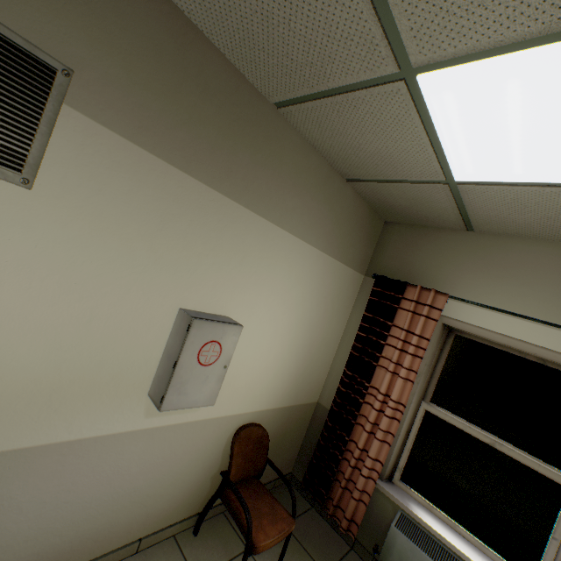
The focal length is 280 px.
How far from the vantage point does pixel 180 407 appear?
1738 mm

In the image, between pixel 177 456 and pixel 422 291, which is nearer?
pixel 177 456

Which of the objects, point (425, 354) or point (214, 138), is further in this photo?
point (425, 354)

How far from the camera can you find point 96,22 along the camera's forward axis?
1172 mm

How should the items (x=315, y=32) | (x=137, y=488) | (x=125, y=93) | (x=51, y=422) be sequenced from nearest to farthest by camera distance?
(x=315, y=32) → (x=125, y=93) → (x=51, y=422) → (x=137, y=488)

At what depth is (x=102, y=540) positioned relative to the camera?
1836 mm

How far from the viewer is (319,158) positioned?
230cm

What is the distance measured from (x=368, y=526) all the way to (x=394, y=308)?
2.11m

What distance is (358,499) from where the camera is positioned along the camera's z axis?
8.78 ft

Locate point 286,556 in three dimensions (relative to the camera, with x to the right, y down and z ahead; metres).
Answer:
(0.05, 2.38, 2.42)

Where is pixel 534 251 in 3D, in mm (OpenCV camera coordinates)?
(2163, -250, 2391)

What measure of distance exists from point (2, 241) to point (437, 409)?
3.33 m

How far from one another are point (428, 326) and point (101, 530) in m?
2.96

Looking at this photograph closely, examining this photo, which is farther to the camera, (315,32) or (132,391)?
(132,391)

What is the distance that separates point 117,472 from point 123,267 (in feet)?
4.37

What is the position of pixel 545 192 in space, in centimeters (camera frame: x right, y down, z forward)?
(162, -54, 172)

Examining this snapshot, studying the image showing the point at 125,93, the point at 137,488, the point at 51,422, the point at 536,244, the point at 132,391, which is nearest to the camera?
the point at 125,93

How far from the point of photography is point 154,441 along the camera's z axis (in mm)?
1915

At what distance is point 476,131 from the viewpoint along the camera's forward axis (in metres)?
1.44

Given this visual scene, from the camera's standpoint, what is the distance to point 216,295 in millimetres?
1954

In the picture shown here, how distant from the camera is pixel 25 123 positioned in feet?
3.60

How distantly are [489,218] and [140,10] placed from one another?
2.67m

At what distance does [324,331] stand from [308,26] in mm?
2509
